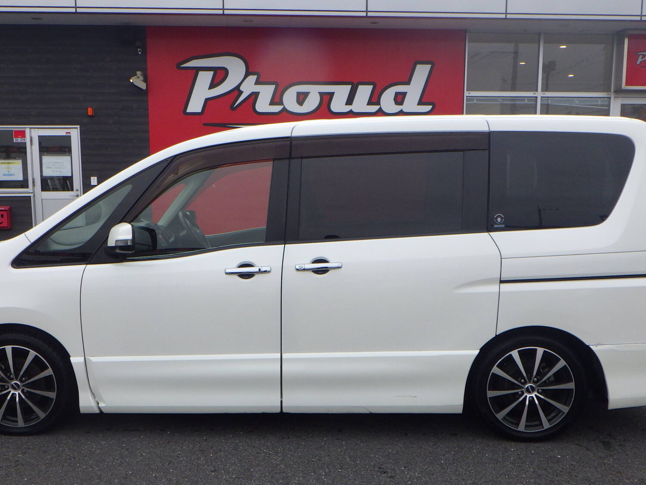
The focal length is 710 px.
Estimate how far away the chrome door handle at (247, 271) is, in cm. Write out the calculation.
Edge pixels: (224, 272), (270, 270)
Physical span ≈ 25.0 cm
Span in the image = √((270 − 224)² + (272 − 270)²) = 46 px
Distance = focal length × physical span ÷ span in the image = 710 × 25.0 ÷ 46 = 385.9 cm
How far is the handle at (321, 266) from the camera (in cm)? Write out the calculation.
Edge pixels: (295, 268), (342, 266)
Physical span ≈ 25.4 cm
Span in the image = √((342 − 295)² + (268 − 266)²) = 47 px
Distance = focal length × physical span ÷ span in the image = 710 × 25.4 ÷ 47 = 383.7 cm
